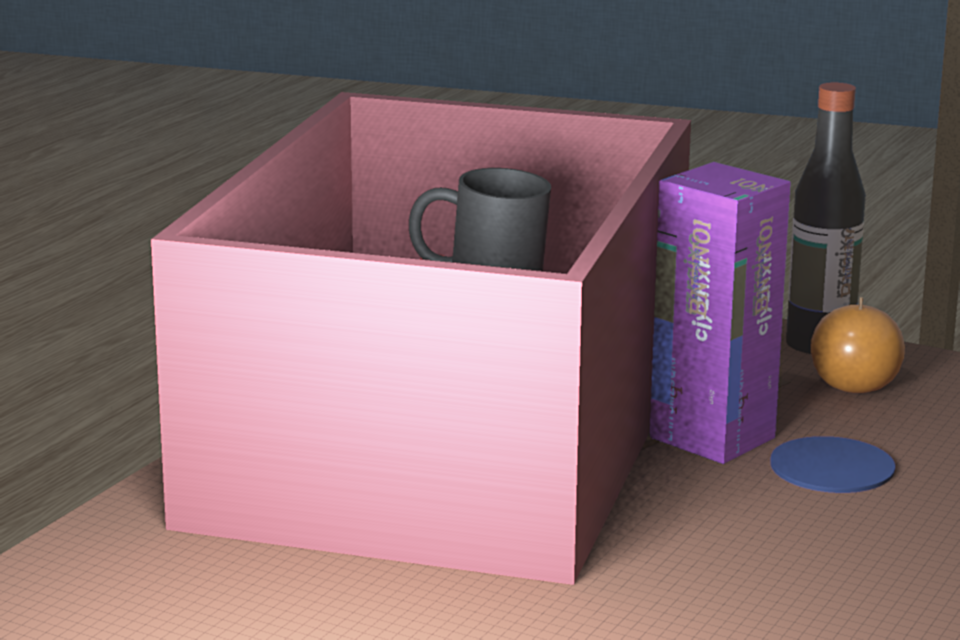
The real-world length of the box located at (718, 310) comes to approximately twenty-three centimetres.
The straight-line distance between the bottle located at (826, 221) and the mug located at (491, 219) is thirty-seven centimetres.
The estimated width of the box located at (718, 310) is ten centimetres.
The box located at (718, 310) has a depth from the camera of one hundred sixty-two centimetres.
